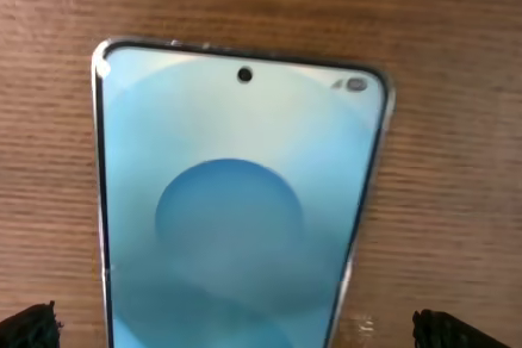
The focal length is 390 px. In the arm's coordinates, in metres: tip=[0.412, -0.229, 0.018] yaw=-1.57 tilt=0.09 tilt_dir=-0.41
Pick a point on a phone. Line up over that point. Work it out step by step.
Phone: pixel (234, 216)
Spot straight below the gripper: (239, 276)
Error right in the image ≈ -0.001 m
Error up in the image ≈ 0.020 m
Image right, in the arm's axes = (cos(yaw), sin(yaw)) = (cos(-1.57), sin(-1.57)) = (0.001, -1.000)
Image up, in the arm's axes = (-sin(yaw), cos(yaw)) = (1.000, 0.001)
Move = error right × image right + error up × image up = -0.001 × (0.001, -1.000) + 0.020 × (1.000, 0.001) = (0.020, 0.001) m
Target = tip + move = (0.412, -0.229) + (0.020, 0.001) = (0.432, -0.228) m
Length of the move = √(0.020² + 0.001²) = 0.02002 m
Lined up to begin with (within 0.02 m)? 0.02002 ≥ 0.02, so no
